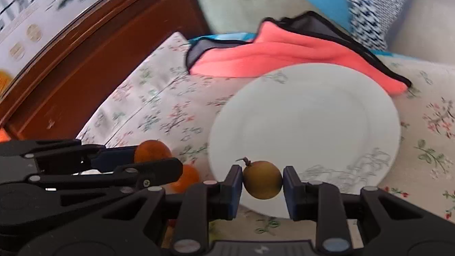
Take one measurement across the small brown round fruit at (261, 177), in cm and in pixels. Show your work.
True size: about 2.2 cm
Endpoints: (261, 160), (261, 199)
Size in pixels = 199 - 160 = 39 px
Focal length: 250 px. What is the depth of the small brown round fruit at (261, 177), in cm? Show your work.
Distance = focal length * true size / size in pixels = 250 * 2.2 / 39 = 14.1 cm
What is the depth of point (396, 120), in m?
0.23
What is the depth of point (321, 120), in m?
0.27
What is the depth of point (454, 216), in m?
0.16
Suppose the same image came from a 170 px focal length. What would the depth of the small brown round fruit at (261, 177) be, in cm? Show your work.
Distance = focal length * true size / size in pixels = 170 * 2.2 / 39 = 9.6 cm
